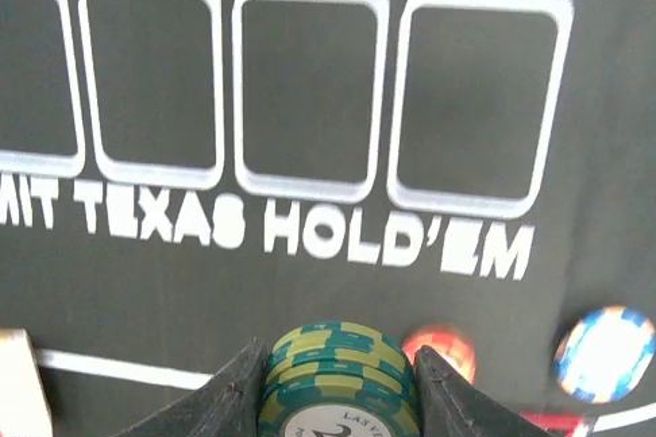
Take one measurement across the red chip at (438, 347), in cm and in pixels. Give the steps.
Real size ≈ 3.7 cm
Edge pixels: (409, 338), (476, 360)
Size in pixels = √((476 − 409)² + (360 − 338)²) = 71 px
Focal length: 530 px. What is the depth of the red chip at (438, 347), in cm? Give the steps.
Depth = focal length × real size / size in pixels = 530 × 3.7 / 71 = 27.6 cm
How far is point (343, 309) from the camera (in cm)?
29.3
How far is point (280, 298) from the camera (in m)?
0.297
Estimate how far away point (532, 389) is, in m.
0.292
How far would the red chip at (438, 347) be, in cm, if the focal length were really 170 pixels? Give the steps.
Depth = focal length × real size / size in pixels = 170 × 3.7 / 71 = 8.9 cm
